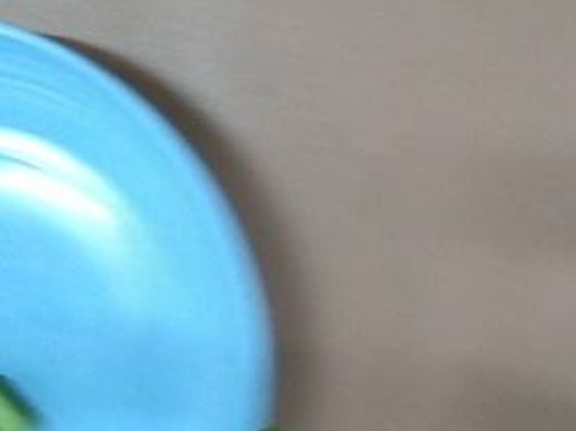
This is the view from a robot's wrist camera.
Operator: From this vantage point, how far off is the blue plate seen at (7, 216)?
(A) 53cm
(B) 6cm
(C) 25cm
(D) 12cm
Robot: C
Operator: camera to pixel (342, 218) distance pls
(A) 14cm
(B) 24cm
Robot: B
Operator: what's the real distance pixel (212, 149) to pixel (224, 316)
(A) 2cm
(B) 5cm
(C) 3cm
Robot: B
